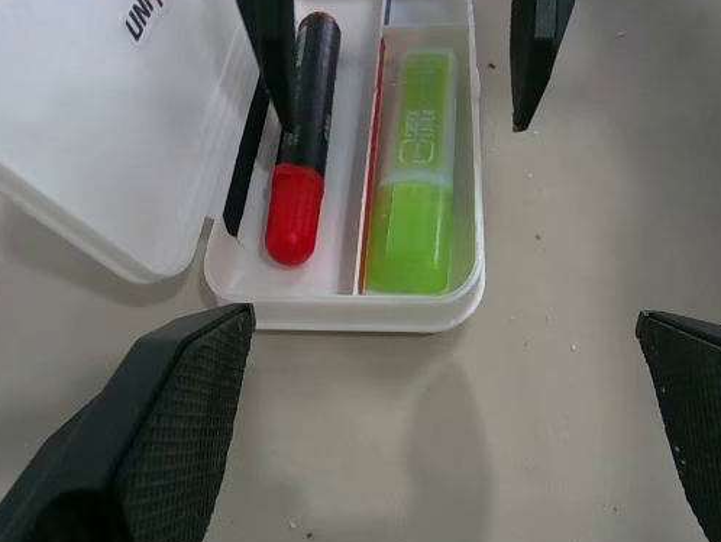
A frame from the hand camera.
the red marker at [293, 225] z distance from camera:
187 mm
depth reading for the lime-green highlighter at [409, 258]:
176 mm
the lid at [99, 63] z-depth:
161 mm
the red marker at [293, 225] physical width:
15 mm
